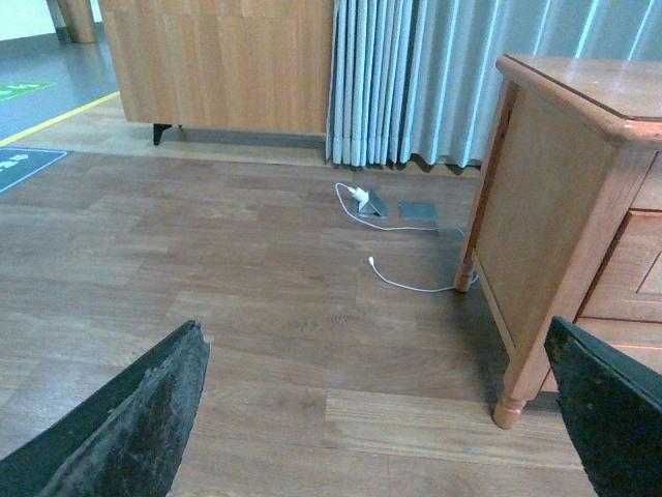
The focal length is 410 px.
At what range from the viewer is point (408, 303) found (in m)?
0.958

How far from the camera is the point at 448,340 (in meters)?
0.866

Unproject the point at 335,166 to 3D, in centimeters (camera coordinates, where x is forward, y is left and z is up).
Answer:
(162.0, -1.9, 34.5)

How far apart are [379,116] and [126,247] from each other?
957 mm

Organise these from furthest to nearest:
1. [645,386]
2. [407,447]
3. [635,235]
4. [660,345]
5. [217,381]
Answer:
[217,381] → [407,447] → [660,345] → [635,235] → [645,386]

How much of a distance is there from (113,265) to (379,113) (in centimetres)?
101.0

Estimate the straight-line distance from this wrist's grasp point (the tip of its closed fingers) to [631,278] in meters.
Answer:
0.514

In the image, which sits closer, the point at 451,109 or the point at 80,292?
the point at 80,292

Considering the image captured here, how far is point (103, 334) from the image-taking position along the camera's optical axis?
0.847 metres

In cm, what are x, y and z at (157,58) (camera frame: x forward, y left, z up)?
(155.1, 65.6, 74.2)

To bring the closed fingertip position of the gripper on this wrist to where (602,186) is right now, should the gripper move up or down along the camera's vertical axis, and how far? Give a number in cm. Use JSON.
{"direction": "up", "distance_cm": 9.1}

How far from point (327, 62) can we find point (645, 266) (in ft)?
4.295

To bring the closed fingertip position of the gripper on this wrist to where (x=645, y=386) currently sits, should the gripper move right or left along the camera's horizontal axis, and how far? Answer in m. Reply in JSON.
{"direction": "right", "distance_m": 0.049}

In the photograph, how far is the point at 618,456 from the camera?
7.7 centimetres

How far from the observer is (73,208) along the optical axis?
1.252 m

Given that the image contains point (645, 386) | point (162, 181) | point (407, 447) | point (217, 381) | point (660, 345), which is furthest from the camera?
point (162, 181)

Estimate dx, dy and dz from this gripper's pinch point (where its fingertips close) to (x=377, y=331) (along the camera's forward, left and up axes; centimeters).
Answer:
(77.8, -8.9, -14.3)

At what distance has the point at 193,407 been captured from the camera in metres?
0.096

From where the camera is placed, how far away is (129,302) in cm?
92.7

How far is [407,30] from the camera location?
1.341 metres

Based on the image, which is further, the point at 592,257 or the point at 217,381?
the point at 217,381

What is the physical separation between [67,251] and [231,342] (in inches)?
22.42

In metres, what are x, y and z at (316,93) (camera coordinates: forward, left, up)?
(1.577, 0.057, 0.615)

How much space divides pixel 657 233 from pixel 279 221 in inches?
37.40

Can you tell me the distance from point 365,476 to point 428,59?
1316 mm

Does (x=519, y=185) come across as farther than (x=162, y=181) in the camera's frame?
No

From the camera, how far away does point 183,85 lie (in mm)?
1602
